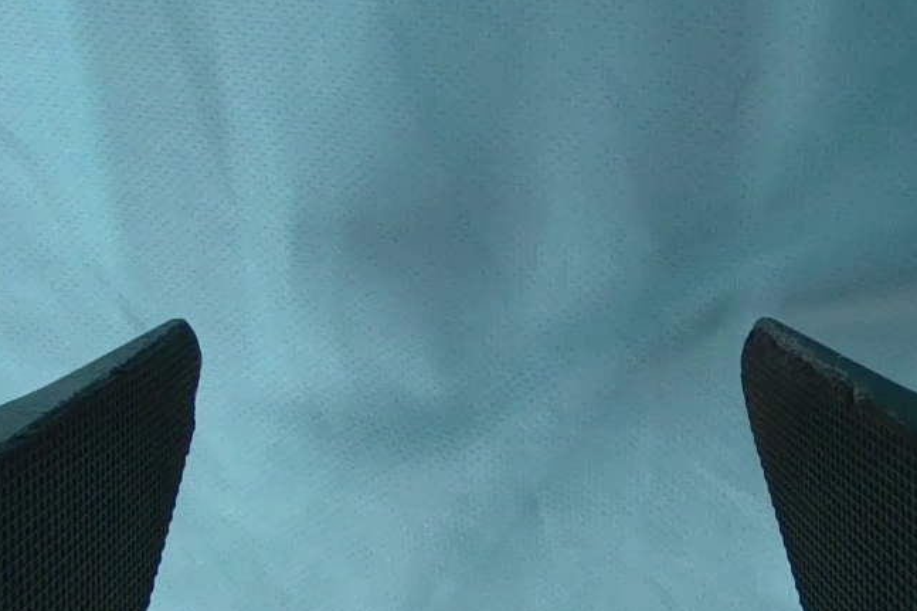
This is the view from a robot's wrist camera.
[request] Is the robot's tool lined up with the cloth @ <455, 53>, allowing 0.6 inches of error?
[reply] no
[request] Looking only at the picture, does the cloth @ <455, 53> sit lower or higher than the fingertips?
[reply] higher
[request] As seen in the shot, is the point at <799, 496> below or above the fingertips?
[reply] below
